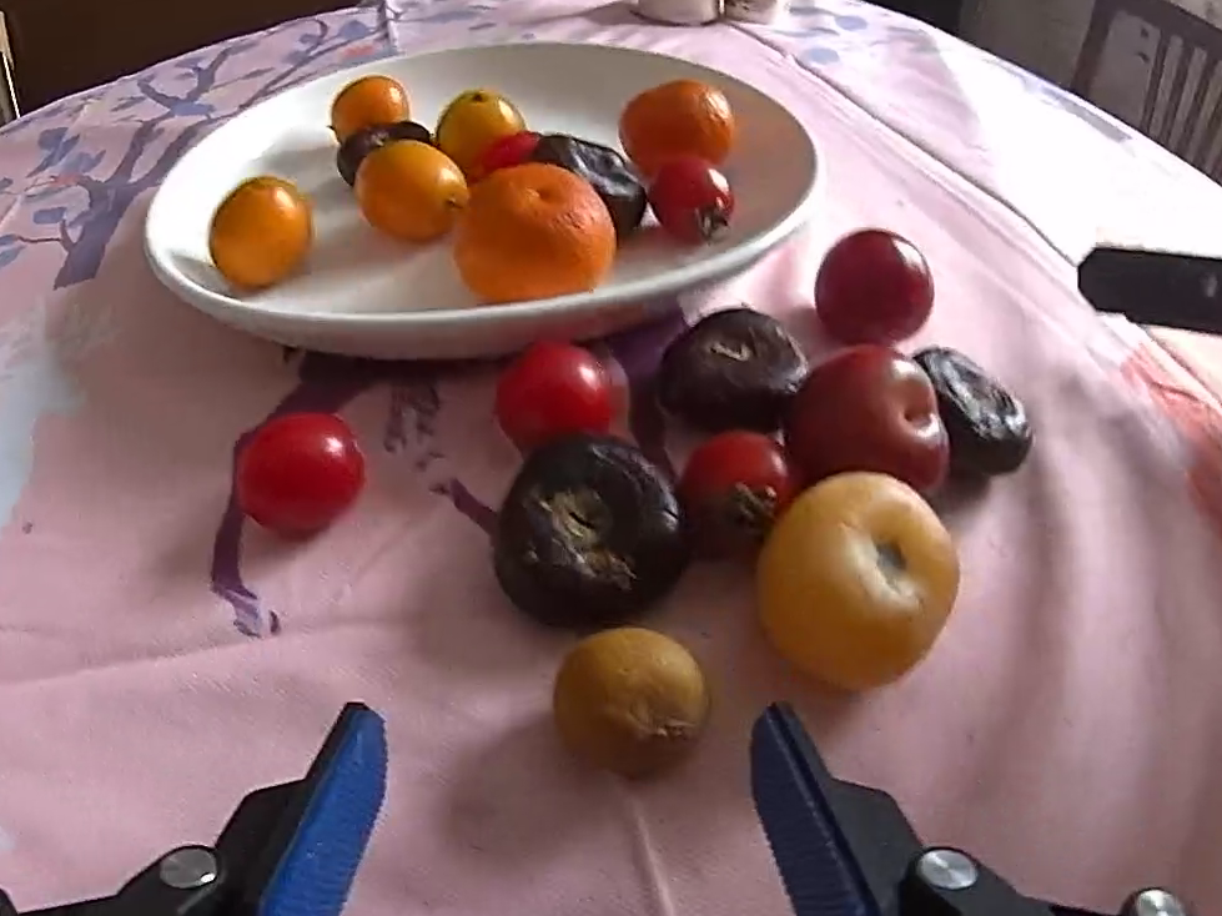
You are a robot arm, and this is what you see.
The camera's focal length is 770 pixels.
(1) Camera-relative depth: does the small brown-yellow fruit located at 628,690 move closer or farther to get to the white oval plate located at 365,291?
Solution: farther
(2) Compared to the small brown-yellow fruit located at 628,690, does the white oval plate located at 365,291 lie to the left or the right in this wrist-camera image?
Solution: left
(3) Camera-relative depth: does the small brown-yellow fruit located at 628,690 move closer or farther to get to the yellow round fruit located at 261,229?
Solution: farther
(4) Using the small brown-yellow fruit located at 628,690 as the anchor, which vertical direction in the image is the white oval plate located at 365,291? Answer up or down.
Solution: up
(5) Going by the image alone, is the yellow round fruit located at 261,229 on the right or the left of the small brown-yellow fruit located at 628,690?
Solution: left
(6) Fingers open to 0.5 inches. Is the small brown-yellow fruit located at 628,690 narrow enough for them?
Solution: Nope.
